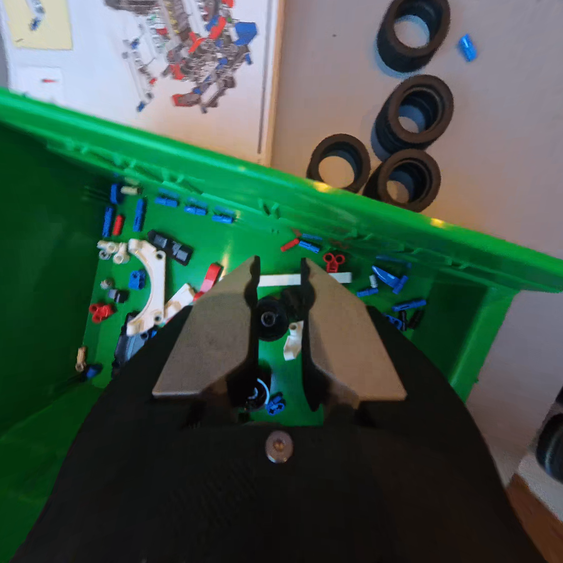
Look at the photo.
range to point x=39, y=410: 18.1 centimeters
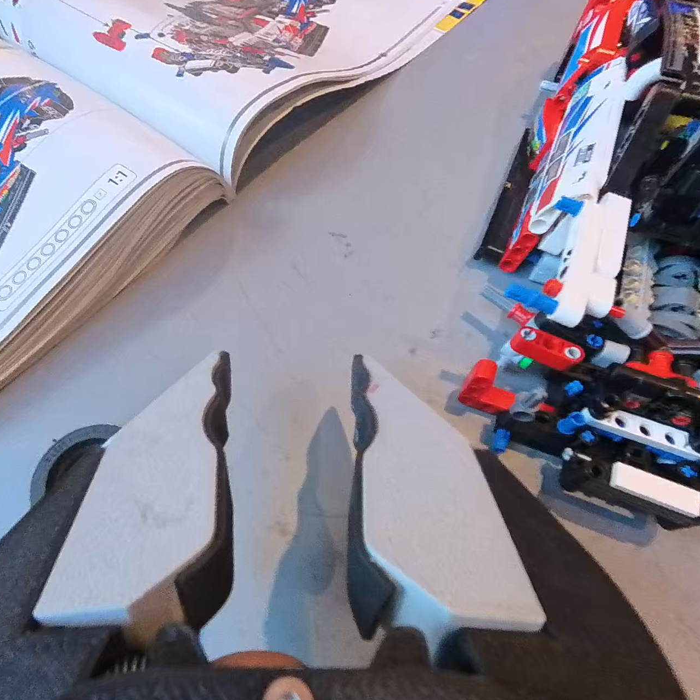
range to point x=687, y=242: 17.8 centimeters
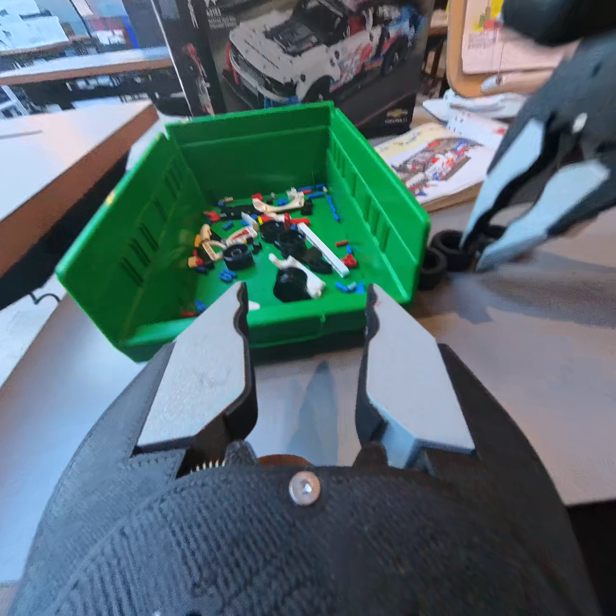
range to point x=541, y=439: 16.3 centimeters
